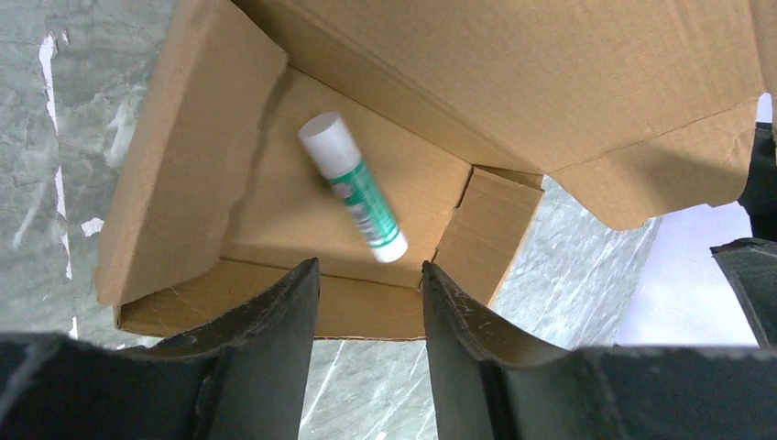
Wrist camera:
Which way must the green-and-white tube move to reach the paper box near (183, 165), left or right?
left

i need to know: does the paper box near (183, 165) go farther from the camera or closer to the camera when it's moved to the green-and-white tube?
farther

